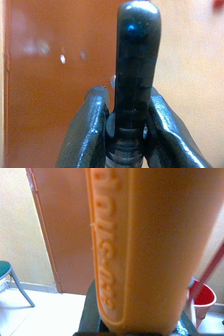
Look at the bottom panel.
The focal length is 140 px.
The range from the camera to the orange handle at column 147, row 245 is 2.0 inches.
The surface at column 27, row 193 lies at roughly 37.7 inches from the camera.
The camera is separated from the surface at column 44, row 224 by 40.0 inches.
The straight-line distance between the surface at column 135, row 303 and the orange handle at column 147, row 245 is 1.0 inches.
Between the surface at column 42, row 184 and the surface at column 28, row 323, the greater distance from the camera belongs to the surface at column 28, row 323.
